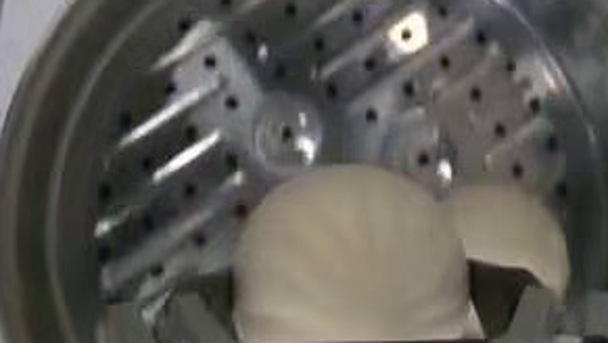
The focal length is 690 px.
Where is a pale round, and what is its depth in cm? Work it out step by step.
Position in the image: (510, 233)
Edge pixels: (448, 203), (567, 255)
Size in the image = √((567 − 448)² + (255 − 203)²) = 130 px
Real size ≈ 6.0 cm
Depth = focal length × real size ÷ size in the image = 690 × 6.0 ÷ 130 = 31.8 cm
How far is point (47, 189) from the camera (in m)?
0.314
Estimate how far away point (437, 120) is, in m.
0.362
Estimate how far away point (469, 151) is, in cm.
36.0
